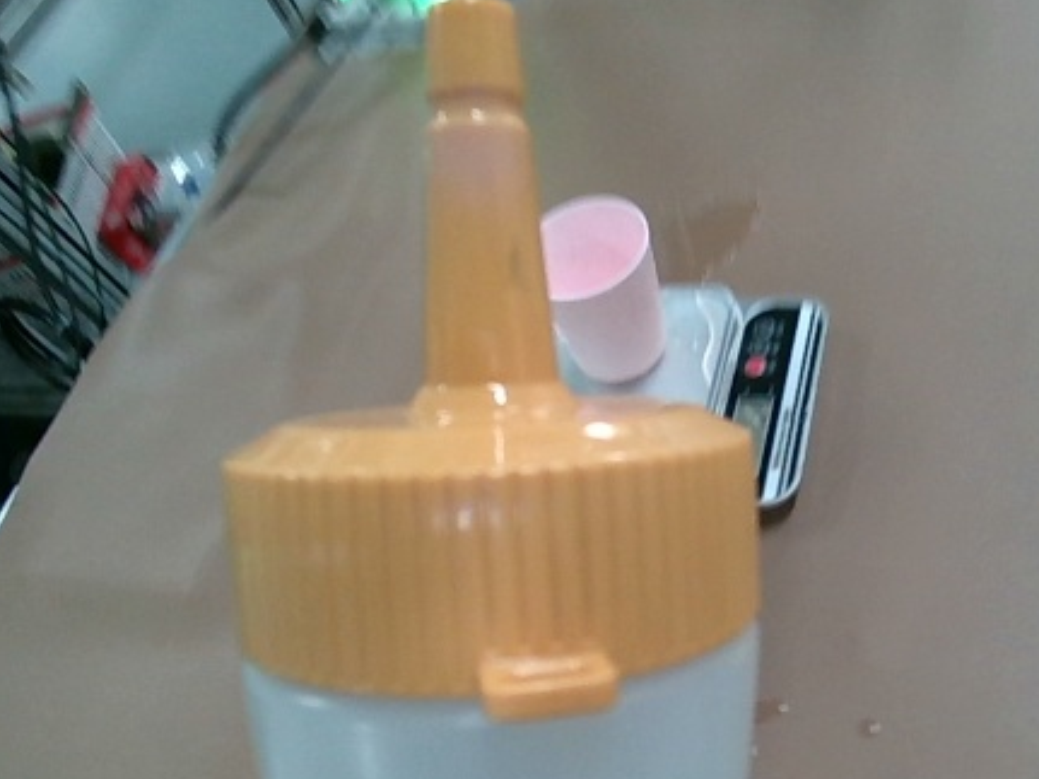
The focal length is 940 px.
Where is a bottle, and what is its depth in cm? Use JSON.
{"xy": [495, 575], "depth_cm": 7.4}
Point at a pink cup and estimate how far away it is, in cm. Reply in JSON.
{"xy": [603, 278], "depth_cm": 49.1}
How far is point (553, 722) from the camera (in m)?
0.078
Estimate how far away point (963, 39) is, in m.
0.684
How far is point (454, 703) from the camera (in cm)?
7.6
